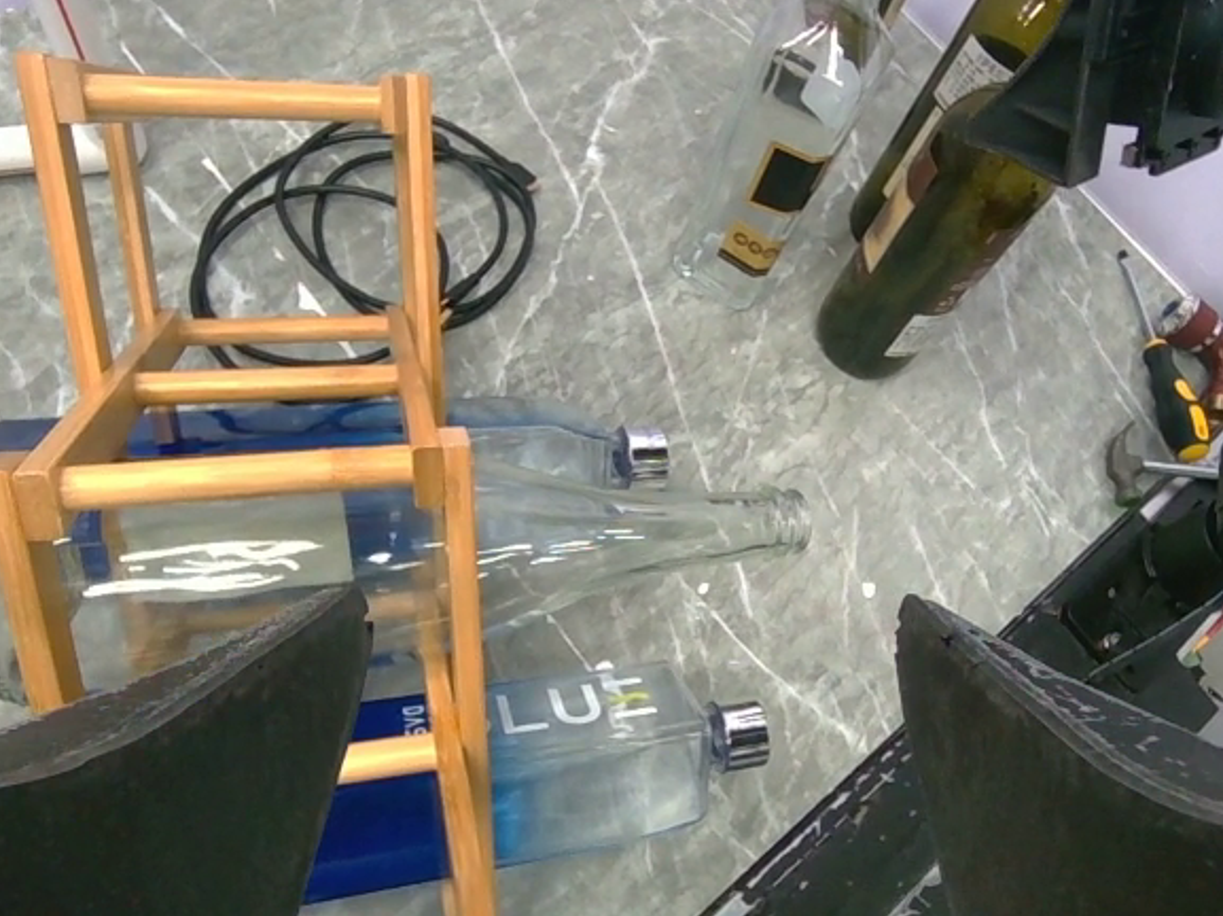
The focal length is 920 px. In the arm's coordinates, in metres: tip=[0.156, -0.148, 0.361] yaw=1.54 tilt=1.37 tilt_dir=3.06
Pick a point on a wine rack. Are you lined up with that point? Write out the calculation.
Wine rack: at (227, 94)
Going straight down, the gripper lands at: (489, 827)
Gap right in the picture: about -0.127 m
Gap up in the picture: about 0.217 m
Picture right, in the arm's axes = (cos(yaw), sin(yaw)) = (cos(1.54), sin(1.54)) = (0.031, 1.000)
Picture up, in the arm's axes = (-sin(yaw), cos(yaw)) = (-1.000, 0.031)
Move = gap right * picture right + gap up * picture up = -0.127 * (0.031, 1.000) + 0.217 * (-1.000, 0.031) = (-0.221, -0.120) m
New position = tip + move = (0.156, -0.148) + (-0.221, -0.120) = (-0.065, -0.268) m
Length of the move = sqrt((-0.221)^2 + (-0.120)^2) = 0.251 m
Lined up (within 0.02 m)? 0.251 >= 0.02, so no
